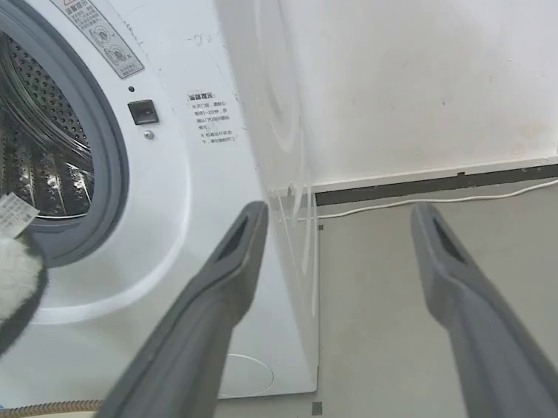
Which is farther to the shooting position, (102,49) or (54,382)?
(54,382)

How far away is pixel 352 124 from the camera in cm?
86.1

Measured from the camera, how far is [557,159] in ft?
2.71

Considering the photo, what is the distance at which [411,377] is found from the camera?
563 mm

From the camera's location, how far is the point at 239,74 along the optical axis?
30.8 cm

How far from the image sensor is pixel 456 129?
831mm

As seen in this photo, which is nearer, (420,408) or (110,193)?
(110,193)

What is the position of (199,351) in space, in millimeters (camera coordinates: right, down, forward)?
(-14, 26, 69)

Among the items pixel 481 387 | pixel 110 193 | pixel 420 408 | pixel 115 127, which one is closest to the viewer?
pixel 481 387

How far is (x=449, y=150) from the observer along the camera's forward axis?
861 mm

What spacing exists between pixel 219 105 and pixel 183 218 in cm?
13.7

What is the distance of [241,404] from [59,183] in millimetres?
442

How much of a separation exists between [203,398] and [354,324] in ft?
2.13

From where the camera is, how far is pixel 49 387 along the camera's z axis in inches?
23.67

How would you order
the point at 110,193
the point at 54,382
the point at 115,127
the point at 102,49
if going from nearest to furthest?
1. the point at 102,49
2. the point at 115,127
3. the point at 110,193
4. the point at 54,382

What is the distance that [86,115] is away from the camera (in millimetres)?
353

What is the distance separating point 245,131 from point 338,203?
692 mm

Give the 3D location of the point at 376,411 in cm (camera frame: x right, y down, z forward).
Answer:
(14.7, 30.6, 53.7)

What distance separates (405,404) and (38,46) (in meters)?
0.62

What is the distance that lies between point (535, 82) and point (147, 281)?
888mm

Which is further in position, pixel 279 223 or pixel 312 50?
pixel 312 50

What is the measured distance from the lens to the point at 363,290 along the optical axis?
729 mm

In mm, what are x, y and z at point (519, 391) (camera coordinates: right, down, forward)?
(41, 31, 57)
